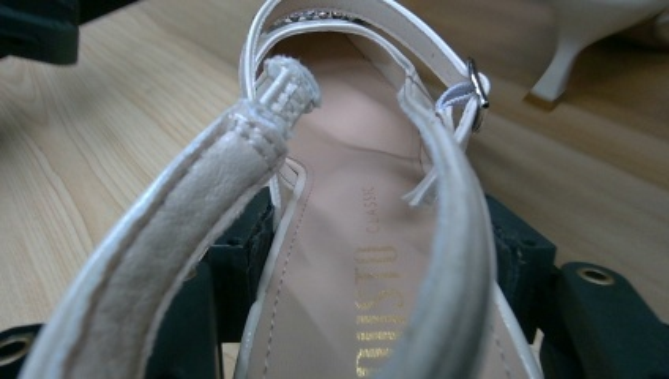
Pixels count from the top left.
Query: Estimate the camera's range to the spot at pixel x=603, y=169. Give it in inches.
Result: 6.8 in
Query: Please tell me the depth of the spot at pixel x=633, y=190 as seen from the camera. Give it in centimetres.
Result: 16.3 cm
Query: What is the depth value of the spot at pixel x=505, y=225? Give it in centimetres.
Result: 8.0 cm
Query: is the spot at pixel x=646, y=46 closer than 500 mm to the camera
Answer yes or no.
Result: yes
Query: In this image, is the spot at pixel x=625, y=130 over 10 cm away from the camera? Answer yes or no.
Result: yes
